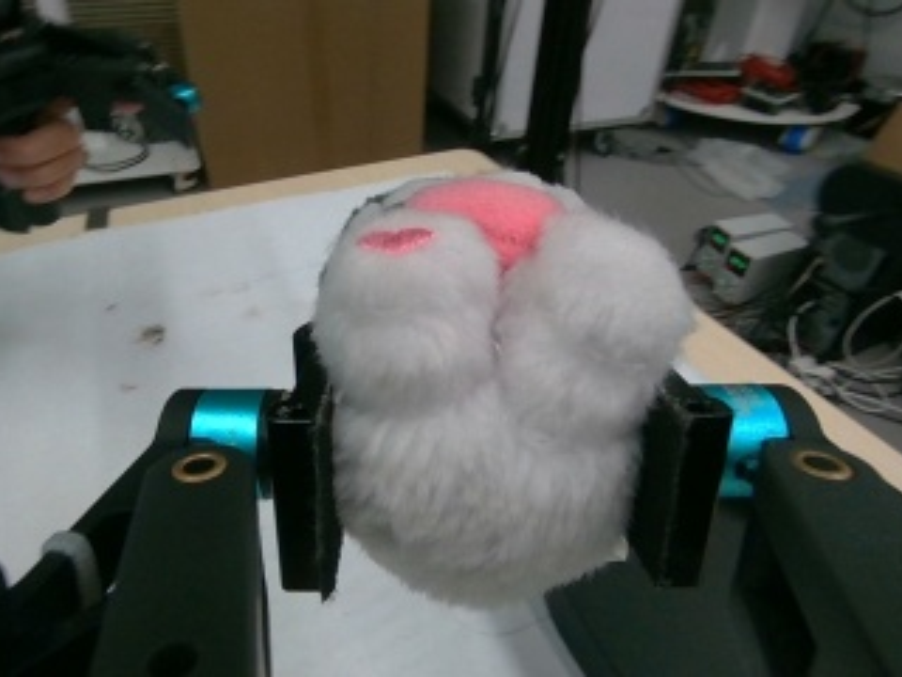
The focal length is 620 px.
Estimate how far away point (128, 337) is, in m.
0.443
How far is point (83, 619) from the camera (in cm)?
6.1
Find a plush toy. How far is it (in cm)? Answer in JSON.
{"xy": [503, 314], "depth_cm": 8.4}
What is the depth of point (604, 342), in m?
0.078
